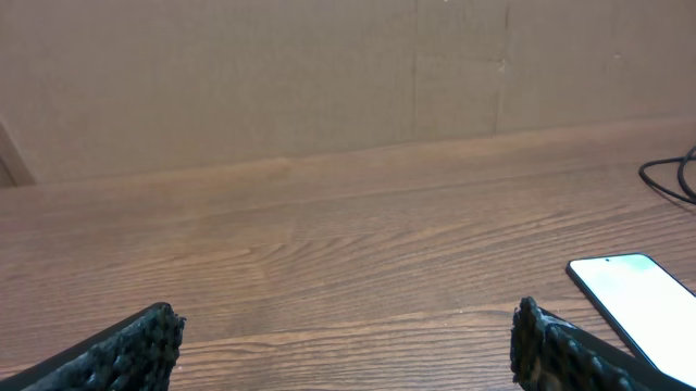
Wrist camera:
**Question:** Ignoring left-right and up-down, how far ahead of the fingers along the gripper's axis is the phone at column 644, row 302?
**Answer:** Around 15.3 cm forward.

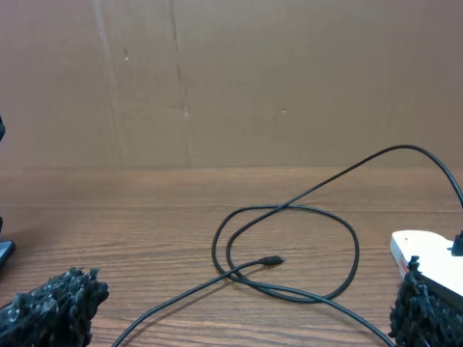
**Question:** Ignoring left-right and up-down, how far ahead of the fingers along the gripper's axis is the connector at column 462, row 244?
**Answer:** Around 15.9 cm forward.

